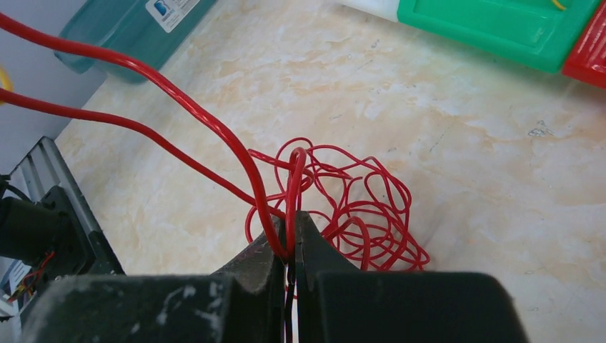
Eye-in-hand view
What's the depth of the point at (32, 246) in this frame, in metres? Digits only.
0.354

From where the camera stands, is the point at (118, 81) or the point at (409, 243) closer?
point at (409, 243)

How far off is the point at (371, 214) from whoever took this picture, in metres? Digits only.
0.208

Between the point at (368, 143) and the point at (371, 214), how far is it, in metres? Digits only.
0.058

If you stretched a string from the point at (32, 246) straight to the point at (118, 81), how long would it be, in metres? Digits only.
0.309

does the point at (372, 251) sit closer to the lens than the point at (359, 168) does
yes

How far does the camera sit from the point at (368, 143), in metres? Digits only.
0.237

